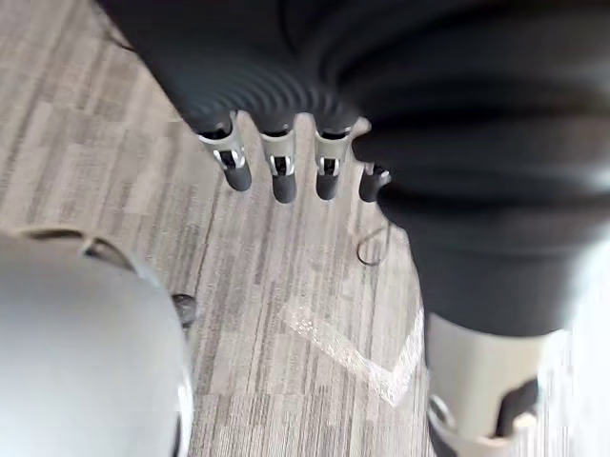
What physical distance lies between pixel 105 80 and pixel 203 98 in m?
0.636

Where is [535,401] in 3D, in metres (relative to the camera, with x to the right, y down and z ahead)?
(0.058, 0.043, 0.075)

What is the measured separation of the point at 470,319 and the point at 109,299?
18.9 cm

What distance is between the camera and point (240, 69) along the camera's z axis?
0.075 meters

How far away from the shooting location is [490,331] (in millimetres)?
64

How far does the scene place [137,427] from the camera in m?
0.166

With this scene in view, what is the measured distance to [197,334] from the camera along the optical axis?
1.773 ft

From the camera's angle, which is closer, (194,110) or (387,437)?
(194,110)

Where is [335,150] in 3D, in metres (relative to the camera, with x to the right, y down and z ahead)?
(0.010, -0.038, 0.125)

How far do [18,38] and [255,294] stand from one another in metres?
0.641

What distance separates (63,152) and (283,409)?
627 mm

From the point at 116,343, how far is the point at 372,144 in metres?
0.175

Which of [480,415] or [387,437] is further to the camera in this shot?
[387,437]

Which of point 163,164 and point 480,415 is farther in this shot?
point 163,164

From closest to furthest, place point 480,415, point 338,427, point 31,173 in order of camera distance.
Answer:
point 480,415, point 31,173, point 338,427

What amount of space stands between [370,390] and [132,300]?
2.027 ft

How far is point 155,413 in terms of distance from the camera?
0.183m

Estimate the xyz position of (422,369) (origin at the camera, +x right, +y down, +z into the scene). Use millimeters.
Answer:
(276, 332, 723)

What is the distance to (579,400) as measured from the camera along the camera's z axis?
90.3 cm

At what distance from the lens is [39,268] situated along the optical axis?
15.5cm

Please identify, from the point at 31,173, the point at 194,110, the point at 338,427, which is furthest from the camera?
the point at 338,427

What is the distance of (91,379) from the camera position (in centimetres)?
14.3

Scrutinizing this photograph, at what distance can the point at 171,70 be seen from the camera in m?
0.075
